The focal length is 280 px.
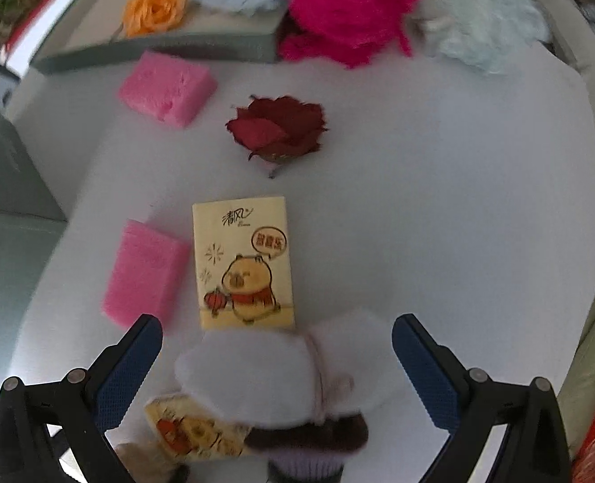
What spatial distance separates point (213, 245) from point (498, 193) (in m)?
0.193

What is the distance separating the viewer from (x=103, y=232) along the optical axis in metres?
0.150

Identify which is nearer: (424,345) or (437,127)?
(424,345)

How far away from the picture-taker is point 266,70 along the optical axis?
15.8cm

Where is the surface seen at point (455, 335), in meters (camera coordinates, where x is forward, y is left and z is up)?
(0.151, -0.104, -0.061)

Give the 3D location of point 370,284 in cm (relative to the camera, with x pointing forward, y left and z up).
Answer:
(15.2, -4.2, -2.5)

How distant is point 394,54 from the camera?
161 millimetres

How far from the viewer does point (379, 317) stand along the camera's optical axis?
0.150 m

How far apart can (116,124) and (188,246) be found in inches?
4.43

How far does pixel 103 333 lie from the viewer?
0.479 feet

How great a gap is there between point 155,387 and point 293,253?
0.420 feet

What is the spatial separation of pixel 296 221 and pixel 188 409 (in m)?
0.127

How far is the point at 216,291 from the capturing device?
0.131 meters

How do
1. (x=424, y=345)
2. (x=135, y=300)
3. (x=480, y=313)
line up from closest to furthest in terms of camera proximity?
1. (x=424, y=345)
2. (x=135, y=300)
3. (x=480, y=313)

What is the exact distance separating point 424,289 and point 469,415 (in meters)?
0.107

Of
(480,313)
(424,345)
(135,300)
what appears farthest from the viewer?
(480,313)

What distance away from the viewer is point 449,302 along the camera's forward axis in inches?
5.98

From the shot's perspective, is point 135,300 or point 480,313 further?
point 480,313

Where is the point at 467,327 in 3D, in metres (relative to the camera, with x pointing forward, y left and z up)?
(0.151, -0.115, -0.057)

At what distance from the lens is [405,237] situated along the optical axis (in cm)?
15.4

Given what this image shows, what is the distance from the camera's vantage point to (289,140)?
11.9 cm

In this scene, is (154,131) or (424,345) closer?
(424,345)

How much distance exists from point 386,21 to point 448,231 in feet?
0.435
